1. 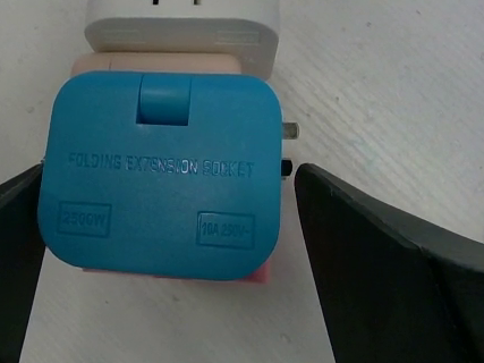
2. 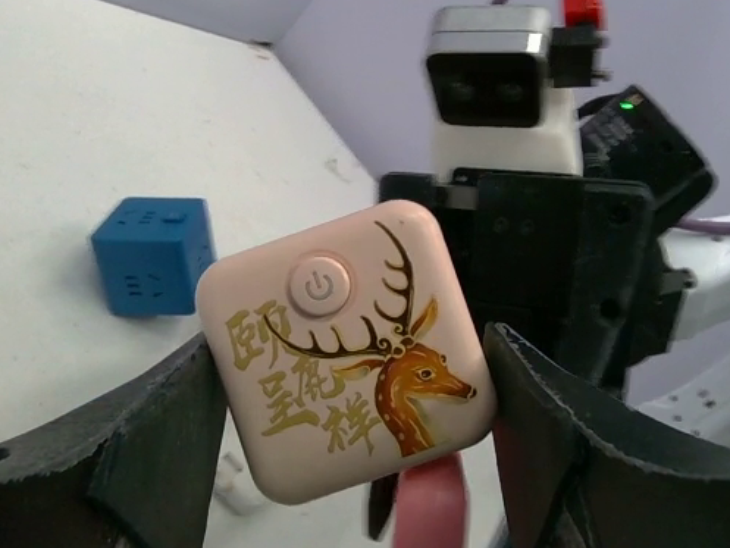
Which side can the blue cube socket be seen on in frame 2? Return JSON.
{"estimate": "left"}
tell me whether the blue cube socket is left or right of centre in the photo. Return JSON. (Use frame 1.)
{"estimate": "left"}
